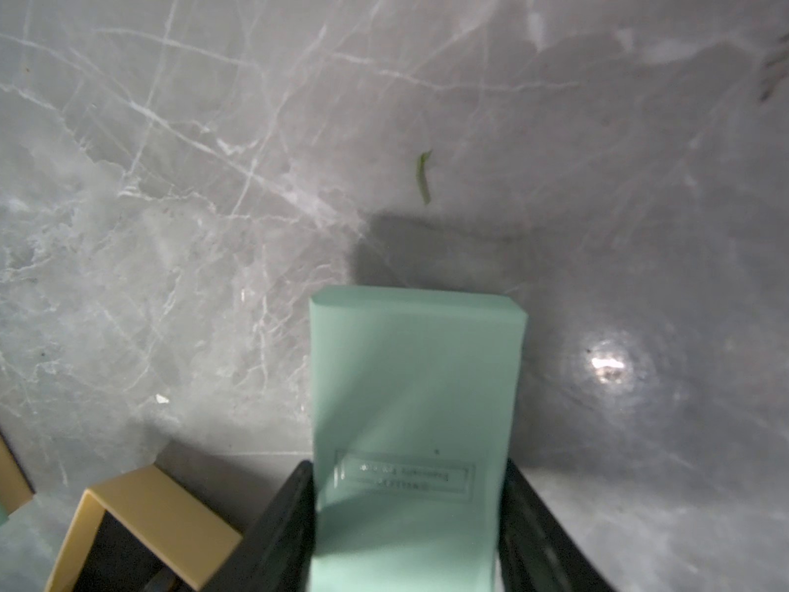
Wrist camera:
how do i move the hand so it points straight at the tan box at (189, 537), left/right and up/down
In meters, please. Leave out the unit. Count right and up as positive.
(-0.077, -0.043)
remaining fingertip advance to the tan box at (189, 537) (meters)? Leave out the unit.
0.008
